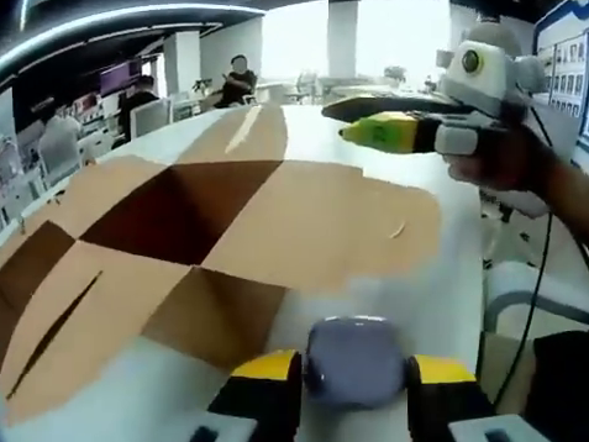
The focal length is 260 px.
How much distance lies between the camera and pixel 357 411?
103 millimetres

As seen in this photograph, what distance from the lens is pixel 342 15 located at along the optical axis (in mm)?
3499

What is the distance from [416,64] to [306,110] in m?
3.835

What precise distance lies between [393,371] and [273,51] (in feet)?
18.071

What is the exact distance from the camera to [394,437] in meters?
0.084

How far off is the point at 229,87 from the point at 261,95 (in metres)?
1.497

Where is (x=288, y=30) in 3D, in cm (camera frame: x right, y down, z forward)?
(-33.0, -364.1, 404.1)

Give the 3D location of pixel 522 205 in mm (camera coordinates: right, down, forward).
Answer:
(1089, -97, 904)

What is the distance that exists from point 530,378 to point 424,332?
0.197 m

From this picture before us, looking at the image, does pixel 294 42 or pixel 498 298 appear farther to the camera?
pixel 294 42

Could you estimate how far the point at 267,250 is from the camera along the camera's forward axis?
0.288ft

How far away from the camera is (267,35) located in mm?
4253

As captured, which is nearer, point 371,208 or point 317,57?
point 371,208

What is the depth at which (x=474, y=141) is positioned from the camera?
15.1 centimetres

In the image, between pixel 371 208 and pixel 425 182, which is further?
pixel 425 182

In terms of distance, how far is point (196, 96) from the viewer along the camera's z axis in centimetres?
371.0

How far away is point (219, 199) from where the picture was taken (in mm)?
180
